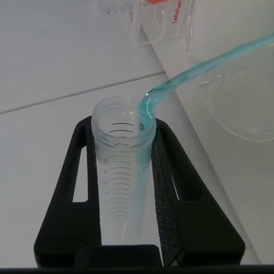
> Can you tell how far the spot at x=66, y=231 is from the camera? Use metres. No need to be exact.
Roughly 0.07 metres.
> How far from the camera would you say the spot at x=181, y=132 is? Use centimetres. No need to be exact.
Roughly 41 centimetres.
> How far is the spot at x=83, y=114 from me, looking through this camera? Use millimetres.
Roughly 395 millimetres.
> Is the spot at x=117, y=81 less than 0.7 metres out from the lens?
Yes.
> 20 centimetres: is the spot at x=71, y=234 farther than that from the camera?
No.
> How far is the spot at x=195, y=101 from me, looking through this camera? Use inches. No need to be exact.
Roughly 16 inches.
